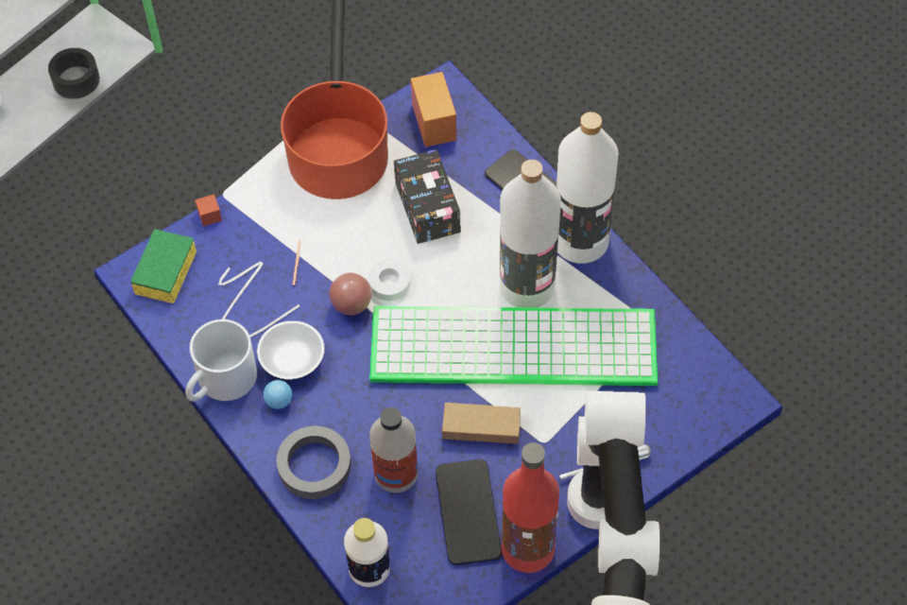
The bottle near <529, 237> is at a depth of 8.5ft.
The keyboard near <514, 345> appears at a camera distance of 8.9ft.
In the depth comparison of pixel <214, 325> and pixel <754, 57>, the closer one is pixel <214, 325>.
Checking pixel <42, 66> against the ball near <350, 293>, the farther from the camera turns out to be pixel <42, 66>.
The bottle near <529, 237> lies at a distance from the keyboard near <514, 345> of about 0.7ft.
